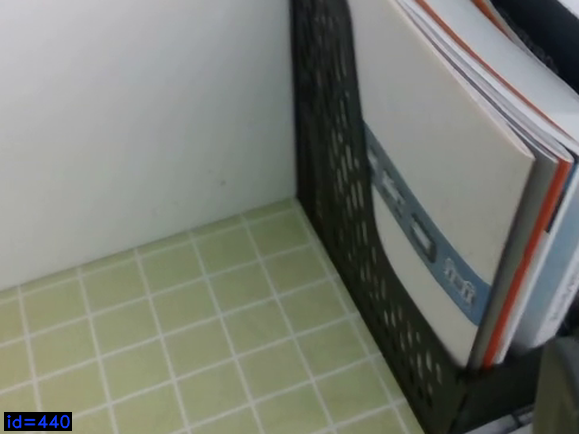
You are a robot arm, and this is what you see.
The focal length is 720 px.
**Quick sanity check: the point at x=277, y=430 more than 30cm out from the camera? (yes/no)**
yes

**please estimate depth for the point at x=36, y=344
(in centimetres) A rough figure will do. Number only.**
61

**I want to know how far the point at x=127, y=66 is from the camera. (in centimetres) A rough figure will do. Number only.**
51

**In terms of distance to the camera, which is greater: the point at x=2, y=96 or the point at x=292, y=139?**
point at x=292, y=139

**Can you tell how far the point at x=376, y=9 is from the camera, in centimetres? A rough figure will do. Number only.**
36

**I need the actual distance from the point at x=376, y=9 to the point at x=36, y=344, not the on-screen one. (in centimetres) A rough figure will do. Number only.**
41

